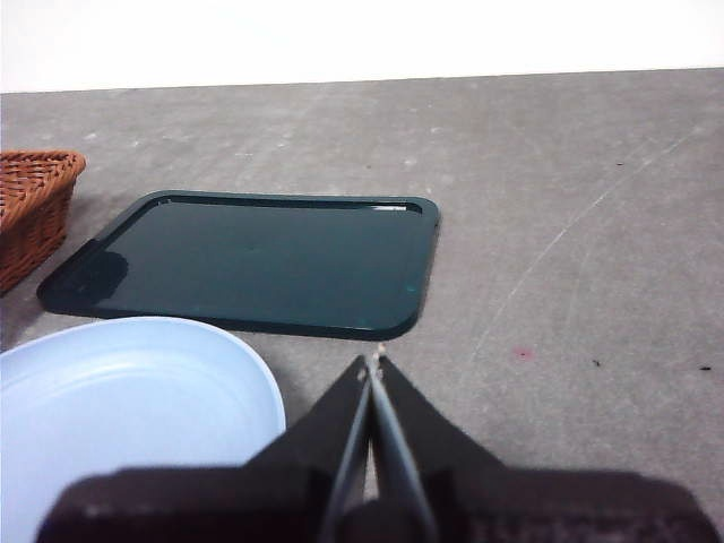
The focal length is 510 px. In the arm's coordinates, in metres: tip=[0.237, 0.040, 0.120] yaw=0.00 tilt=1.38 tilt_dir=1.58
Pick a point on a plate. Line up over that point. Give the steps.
Plate: at (136, 385)
Where the gripper would land: below the picture
Gap right in the picture: about -0.137 m
Gap up in the picture: about 0.119 m
Picture right, in the arm's axes = (cos(yaw), sin(yaw)) = (cos(0.00), sin(0.00)) = (1.000, 0.000)
Picture up, in the arm's axes = (-sin(yaw), cos(yaw)) = (0.000, 1.000)
Move = gap right * picture right + gap up * picture up = -0.137 * (1.000, 0.000) + 0.119 * (0.000, 1.000) = (-0.137, 0.119) m
Target = tip + move = (0.237, 0.040) + (-0.137, 0.119) = (0.100, 0.159) m
Distance to move = sqrt((-0.137)^2 + 0.119^2) = 0.181 m
Lined up before moving (within 0.02 m)? 0.181 >= 0.02, so no
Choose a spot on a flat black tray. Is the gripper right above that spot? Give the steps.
Flat black tray: at (255, 260)
Where the gripper would land: below the picture
Gap right in the picture: about -0.089 m
Gap up in the picture: about 0.224 m
Picture right, in the arm's axes = (cos(yaw), sin(yaw)) = (cos(0.00), sin(0.00)) = (1.000, 0.000)
Picture up, in the arm's axes = (-sin(yaw), cos(yaw)) = (0.000, 1.000)
Move = gap right * picture right + gap up * picture up = -0.089 * (1.000, 0.000) + 0.224 * (0.000, 1.000) = (-0.089, 0.224) m
Target = tip + move = (0.237, 0.040) + (-0.089, 0.224) = (0.148, 0.264) m
Distance to move = sqrt((-0.089)^2 + 0.224^2) = 0.241 m
Lined up (within 0.02 m)? 0.241 >= 0.02, so no
